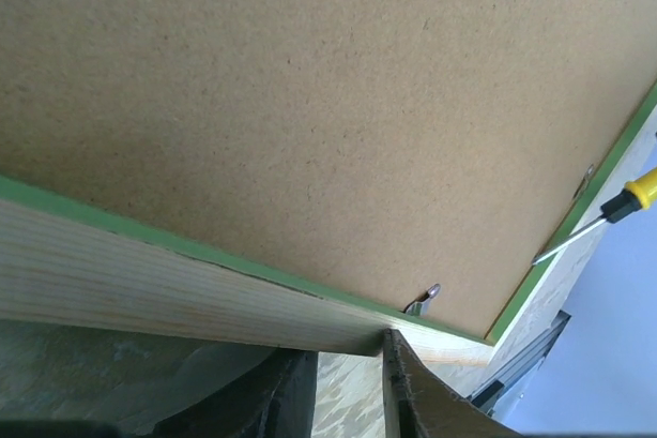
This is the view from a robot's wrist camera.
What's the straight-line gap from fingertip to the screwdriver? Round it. 20 cm
